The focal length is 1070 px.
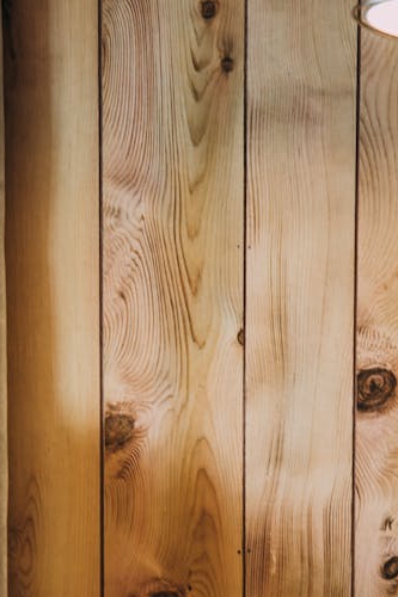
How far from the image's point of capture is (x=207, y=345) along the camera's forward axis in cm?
139

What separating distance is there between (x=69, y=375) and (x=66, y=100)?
0.35 metres

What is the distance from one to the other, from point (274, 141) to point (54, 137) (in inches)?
11.1

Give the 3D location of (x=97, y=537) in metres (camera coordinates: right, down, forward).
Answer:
(-0.13, 0.31, 1.37)

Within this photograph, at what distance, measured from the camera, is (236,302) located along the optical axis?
1.39 m

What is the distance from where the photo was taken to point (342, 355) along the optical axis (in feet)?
4.57

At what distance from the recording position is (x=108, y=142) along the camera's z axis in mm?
1404

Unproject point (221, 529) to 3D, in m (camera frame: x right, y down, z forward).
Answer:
(0.03, 0.30, 1.38)

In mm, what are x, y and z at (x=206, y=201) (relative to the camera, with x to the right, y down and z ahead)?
(8, -123, 1402)

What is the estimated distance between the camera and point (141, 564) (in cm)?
137

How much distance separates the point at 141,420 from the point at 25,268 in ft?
0.82

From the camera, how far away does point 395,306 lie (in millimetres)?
1399

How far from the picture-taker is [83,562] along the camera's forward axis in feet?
4.49

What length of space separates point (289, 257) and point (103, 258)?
24 centimetres

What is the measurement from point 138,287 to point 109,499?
279 mm

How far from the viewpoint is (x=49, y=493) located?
4.51ft

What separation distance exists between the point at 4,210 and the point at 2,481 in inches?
13.4

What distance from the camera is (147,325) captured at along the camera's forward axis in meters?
1.39
